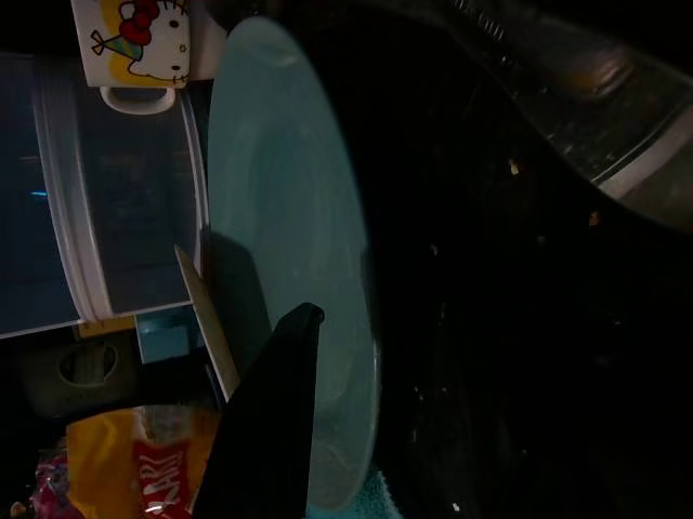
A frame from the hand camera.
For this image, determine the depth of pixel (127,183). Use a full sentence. In this image, the depth of pixel (127,183) is roughly 0.335 m.
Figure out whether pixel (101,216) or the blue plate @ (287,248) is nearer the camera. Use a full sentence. Between the blue plate @ (287,248) and pixel (101,216), the one more in the foreground is the blue plate @ (287,248).
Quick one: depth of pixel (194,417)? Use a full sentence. The camera depth at pixel (194,417) is 0.437 m.
